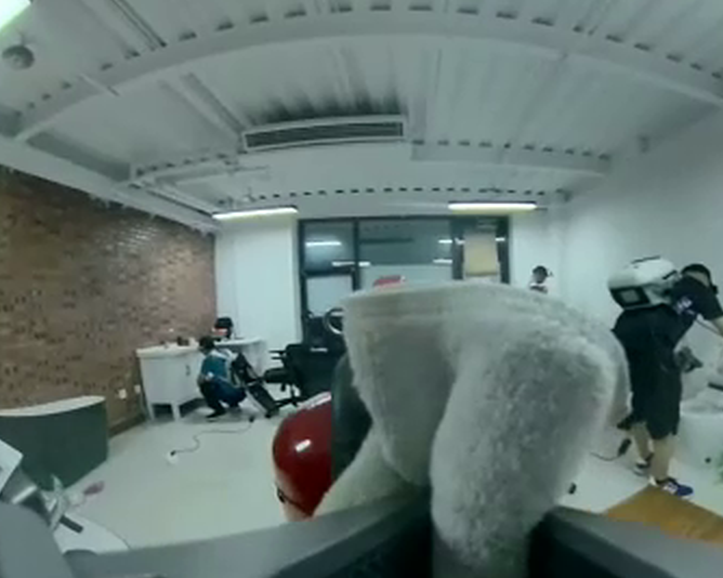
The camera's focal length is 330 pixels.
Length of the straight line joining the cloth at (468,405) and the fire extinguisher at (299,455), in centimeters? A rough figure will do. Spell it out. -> eleven centimetres
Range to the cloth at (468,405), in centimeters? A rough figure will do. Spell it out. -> eight centimetres
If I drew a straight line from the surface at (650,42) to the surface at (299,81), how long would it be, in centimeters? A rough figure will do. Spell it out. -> two hundred fifty-five centimetres
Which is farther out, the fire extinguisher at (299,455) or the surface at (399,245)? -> the surface at (399,245)
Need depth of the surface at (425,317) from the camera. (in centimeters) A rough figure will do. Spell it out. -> nine centimetres
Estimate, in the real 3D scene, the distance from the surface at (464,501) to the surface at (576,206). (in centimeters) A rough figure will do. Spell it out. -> four hundred eighty-five centimetres
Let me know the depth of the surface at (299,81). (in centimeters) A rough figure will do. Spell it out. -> two hundred fifty-two centimetres
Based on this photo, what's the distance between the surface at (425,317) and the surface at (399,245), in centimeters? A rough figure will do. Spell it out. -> four hundred ninety-five centimetres
